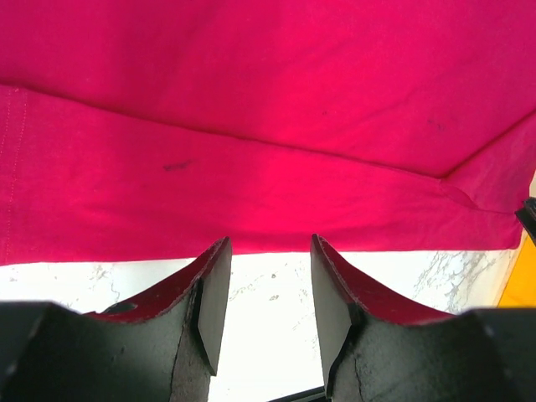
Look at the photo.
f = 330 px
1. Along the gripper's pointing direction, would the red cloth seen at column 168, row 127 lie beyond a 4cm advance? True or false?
true
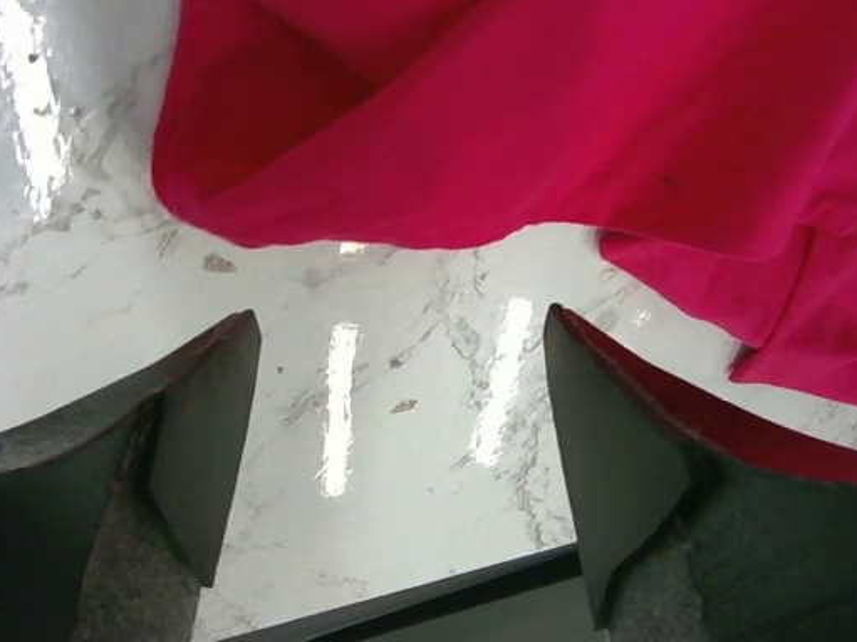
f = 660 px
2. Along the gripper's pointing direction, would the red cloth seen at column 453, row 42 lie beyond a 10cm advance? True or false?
false
